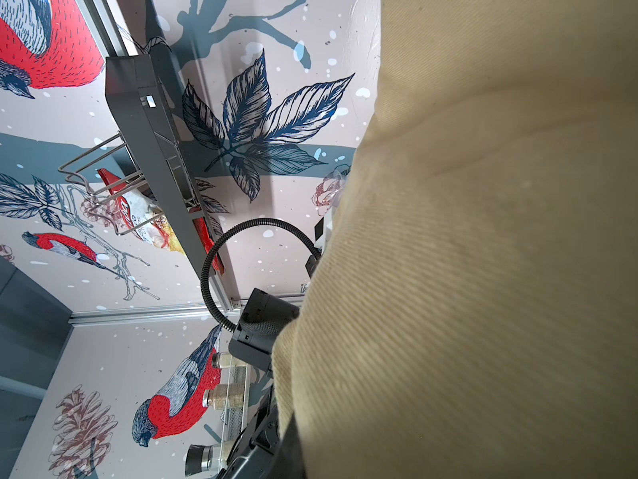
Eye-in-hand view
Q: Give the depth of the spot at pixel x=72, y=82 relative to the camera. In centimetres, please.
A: 48 cm
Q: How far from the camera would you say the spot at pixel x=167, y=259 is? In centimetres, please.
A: 85 cm
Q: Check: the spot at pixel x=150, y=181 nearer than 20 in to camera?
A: yep
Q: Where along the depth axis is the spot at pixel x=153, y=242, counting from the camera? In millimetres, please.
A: 586 mm
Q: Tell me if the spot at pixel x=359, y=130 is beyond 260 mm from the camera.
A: yep
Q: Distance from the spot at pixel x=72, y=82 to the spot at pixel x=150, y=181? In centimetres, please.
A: 25 cm
